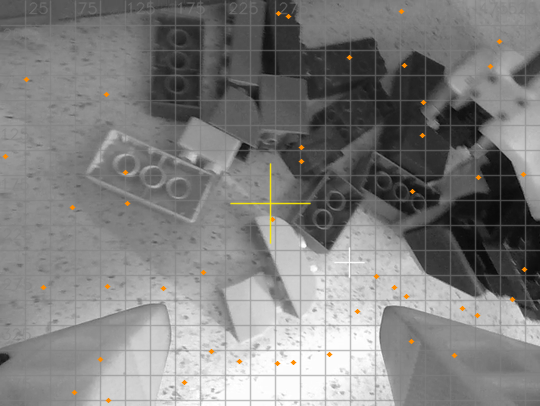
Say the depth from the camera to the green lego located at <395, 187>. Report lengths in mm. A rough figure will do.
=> 232
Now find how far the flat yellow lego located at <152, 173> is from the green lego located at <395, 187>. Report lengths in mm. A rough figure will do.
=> 163
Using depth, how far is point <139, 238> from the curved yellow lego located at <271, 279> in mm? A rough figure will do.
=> 85
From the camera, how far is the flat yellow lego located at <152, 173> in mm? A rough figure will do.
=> 191
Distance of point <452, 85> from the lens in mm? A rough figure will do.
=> 145
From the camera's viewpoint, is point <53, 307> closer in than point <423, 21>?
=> Yes
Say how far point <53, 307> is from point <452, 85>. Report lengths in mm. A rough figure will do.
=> 234
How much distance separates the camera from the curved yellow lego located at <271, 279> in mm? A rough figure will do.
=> 204
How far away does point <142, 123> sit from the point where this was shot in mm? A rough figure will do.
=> 213
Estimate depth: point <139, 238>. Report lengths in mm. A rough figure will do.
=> 201
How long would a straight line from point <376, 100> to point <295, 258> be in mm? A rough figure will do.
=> 138
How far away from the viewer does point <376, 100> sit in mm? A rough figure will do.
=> 246
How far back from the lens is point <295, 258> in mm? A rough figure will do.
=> 193
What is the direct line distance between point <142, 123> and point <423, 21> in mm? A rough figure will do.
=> 267
